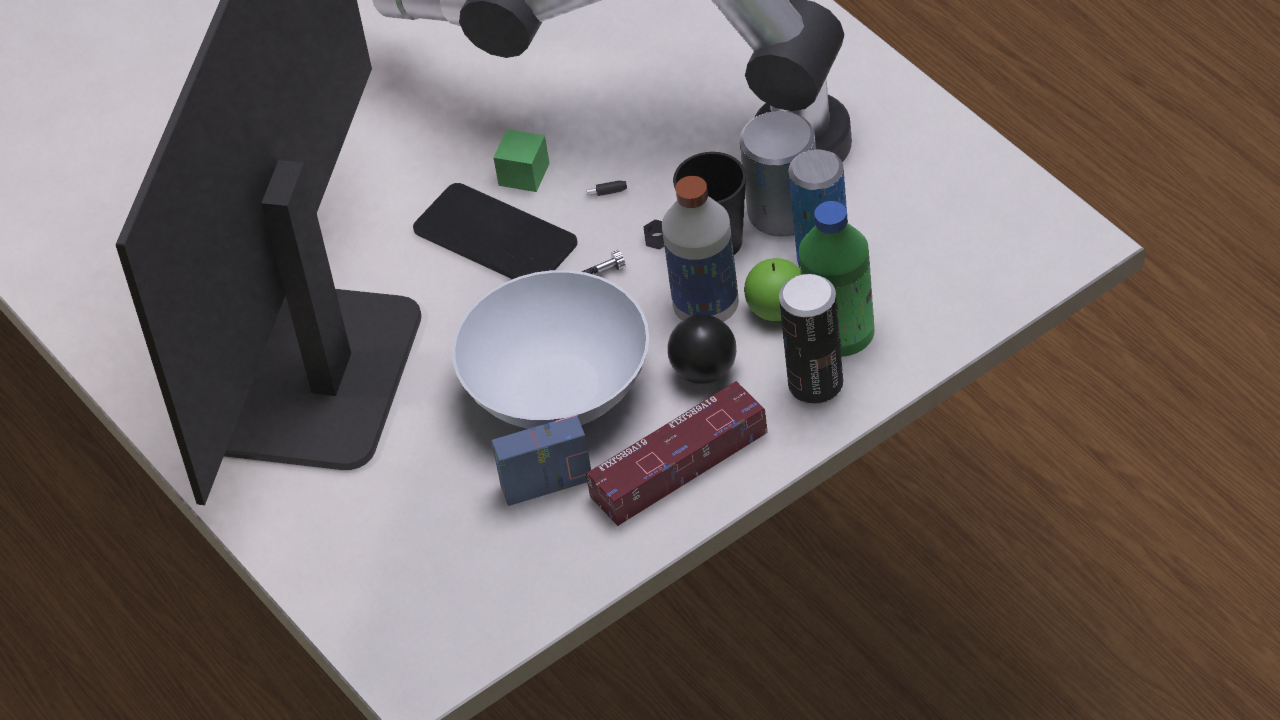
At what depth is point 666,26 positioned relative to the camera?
146.11 inches

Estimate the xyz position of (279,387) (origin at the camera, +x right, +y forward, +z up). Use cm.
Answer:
(-35.1, 341.9, -2.7)

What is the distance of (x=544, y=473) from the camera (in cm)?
328.7

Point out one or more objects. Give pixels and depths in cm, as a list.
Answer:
- plug [608, 188]: 355.1 cm
- ball [702, 349]: 333.3 cm

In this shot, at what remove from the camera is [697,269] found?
11.044 ft

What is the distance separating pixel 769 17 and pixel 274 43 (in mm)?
514

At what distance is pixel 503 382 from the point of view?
339.7cm

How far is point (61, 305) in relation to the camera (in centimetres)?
353.4

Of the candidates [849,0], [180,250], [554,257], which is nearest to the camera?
[180,250]

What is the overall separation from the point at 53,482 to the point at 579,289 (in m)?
1.163

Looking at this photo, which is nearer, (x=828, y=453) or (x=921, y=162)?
(x=828, y=453)

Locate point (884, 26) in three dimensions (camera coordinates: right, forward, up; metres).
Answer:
(0.329, 4.719, 0.449)

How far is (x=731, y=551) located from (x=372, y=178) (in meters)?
0.792

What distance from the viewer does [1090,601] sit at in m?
4.063

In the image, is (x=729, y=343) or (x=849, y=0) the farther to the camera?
(x=849, y=0)

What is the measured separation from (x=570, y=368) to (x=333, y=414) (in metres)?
0.233

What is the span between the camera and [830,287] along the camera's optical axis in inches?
128.60

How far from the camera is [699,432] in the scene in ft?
10.808
